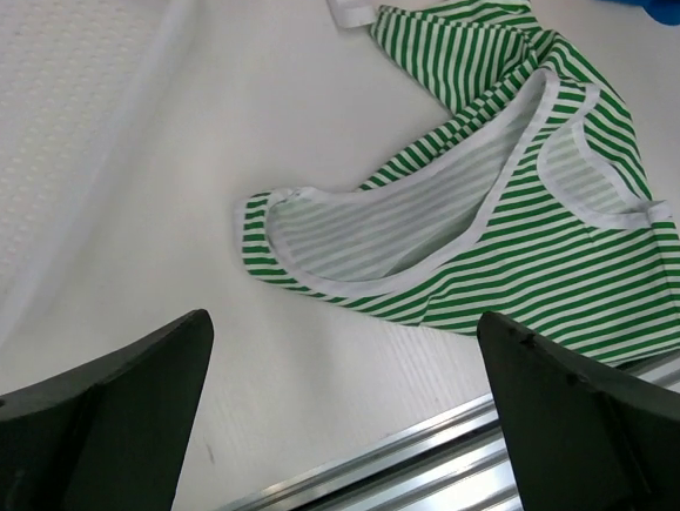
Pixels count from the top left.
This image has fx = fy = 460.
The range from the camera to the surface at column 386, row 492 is 36cm.
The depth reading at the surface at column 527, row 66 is 36cm.
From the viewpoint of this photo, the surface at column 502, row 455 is 37cm away.
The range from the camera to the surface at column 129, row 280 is 37cm.
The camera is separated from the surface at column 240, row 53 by 40cm.
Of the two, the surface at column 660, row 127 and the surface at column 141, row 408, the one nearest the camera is the surface at column 141, row 408.
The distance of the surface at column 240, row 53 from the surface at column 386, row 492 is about 39cm.
